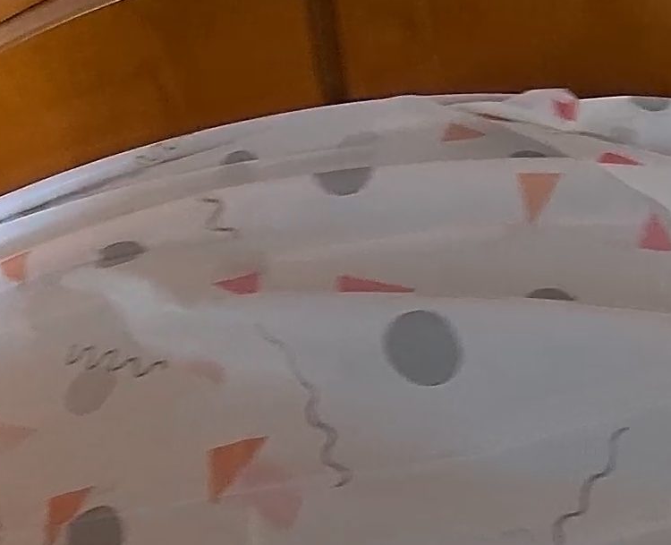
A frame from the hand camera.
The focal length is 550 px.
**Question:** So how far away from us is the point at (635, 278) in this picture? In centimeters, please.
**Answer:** 25.9

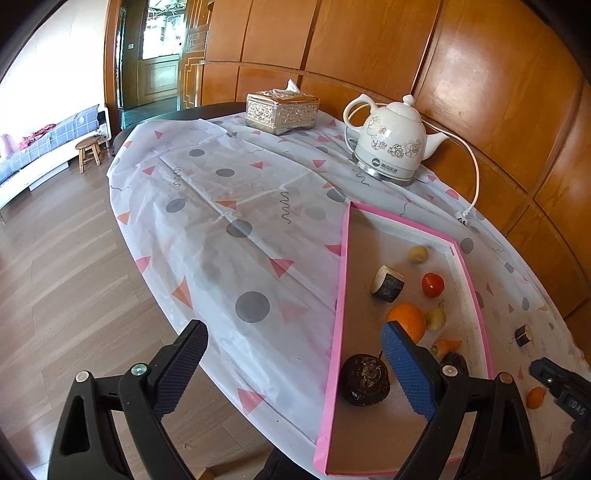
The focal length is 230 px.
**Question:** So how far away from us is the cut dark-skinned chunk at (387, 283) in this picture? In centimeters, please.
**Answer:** 20.9

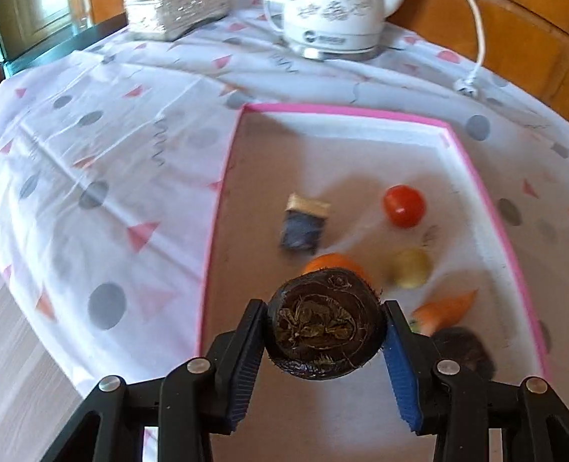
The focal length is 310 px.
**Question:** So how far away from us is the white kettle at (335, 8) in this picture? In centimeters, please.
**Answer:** 31.2

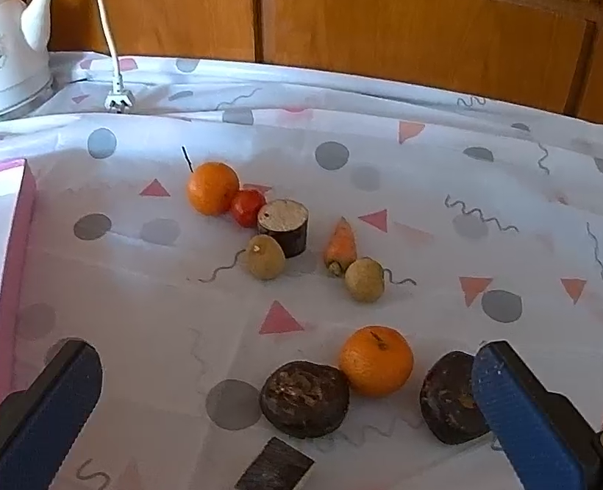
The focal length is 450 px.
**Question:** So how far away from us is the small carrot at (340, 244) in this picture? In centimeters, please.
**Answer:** 31.4

